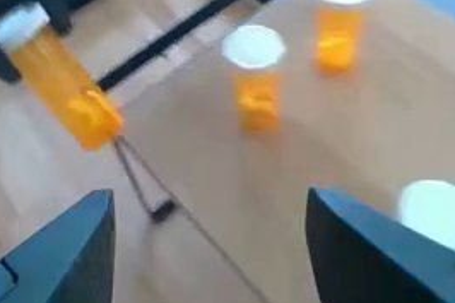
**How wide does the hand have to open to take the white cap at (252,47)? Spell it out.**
Three centimetres

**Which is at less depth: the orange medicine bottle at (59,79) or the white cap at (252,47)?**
The orange medicine bottle

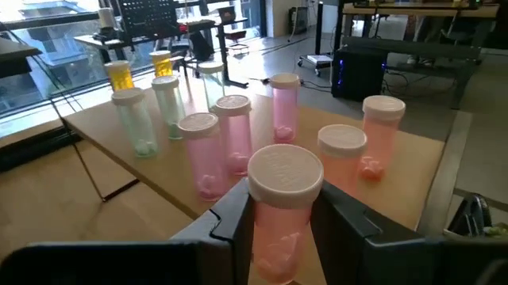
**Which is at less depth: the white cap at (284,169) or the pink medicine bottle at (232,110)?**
The white cap

